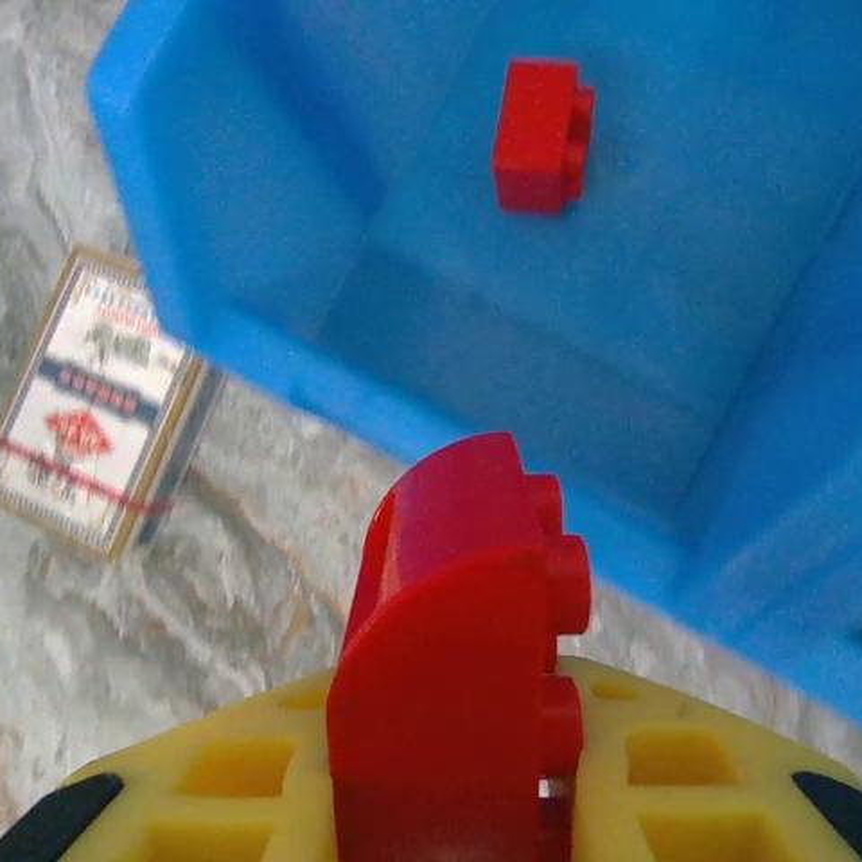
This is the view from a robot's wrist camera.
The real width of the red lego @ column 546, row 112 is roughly 2.6 centimeters.
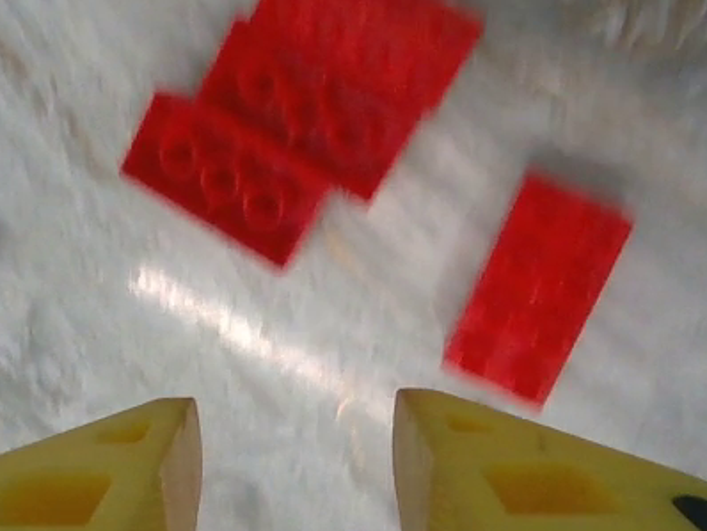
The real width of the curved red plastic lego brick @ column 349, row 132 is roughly 2.7 centimeters.
